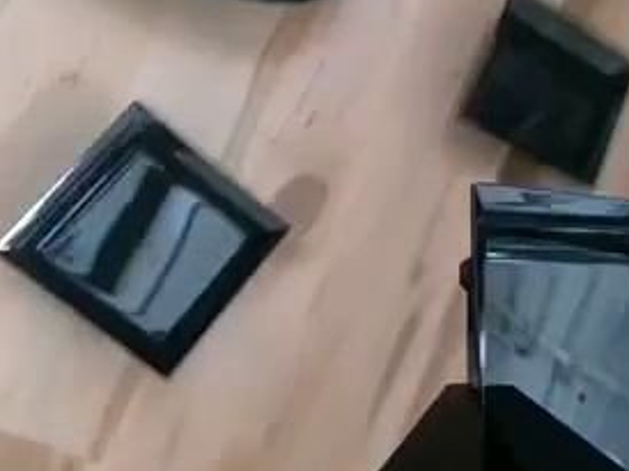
(1) need width of the glossy black square mini plate at (145,237)
In mm, please.
Solution: About 62 millimeters.
